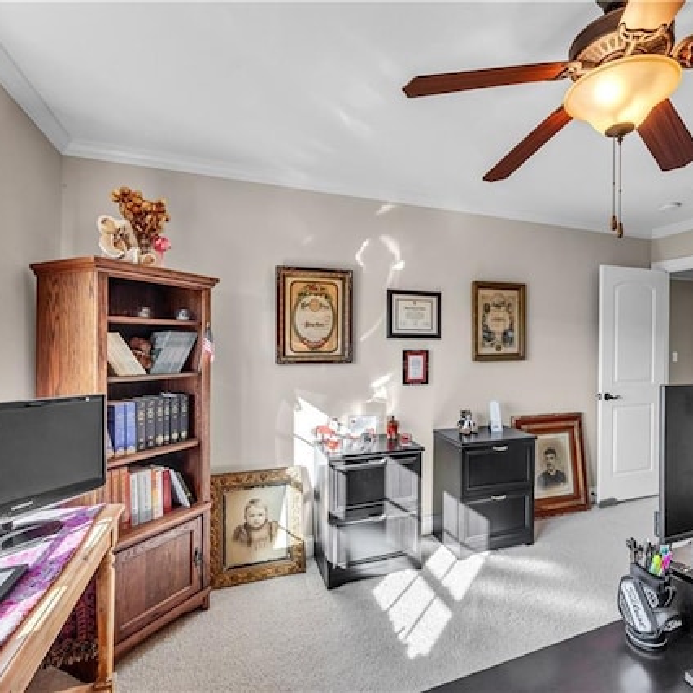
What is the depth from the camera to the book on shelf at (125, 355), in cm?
202.3
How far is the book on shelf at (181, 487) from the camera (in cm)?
229.5
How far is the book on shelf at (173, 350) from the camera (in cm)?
227.1
